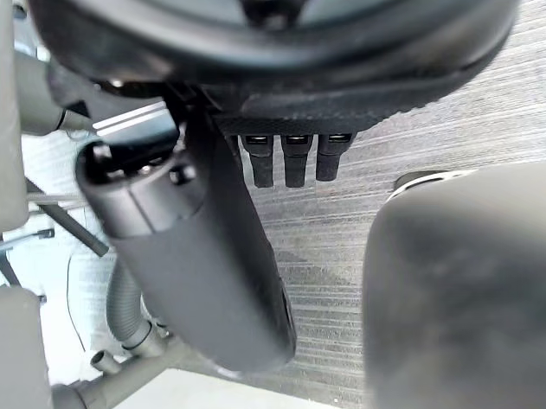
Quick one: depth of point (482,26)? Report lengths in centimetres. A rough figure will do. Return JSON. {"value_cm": 4}
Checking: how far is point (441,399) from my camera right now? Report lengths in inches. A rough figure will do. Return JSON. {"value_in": 4}
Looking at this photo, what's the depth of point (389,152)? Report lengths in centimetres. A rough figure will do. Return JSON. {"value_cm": 59}
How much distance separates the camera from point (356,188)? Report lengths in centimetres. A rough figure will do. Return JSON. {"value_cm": 62}
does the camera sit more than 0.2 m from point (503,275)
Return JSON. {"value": false}
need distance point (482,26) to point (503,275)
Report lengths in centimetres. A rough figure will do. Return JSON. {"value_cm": 10}
